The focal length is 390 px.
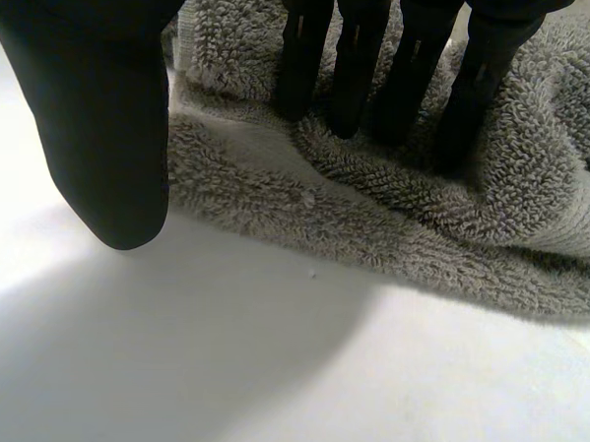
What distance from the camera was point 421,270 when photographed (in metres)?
0.330

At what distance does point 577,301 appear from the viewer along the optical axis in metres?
0.340

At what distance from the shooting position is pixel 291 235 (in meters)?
0.324

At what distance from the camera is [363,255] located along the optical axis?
12.90 inches

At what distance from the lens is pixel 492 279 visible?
33.4cm
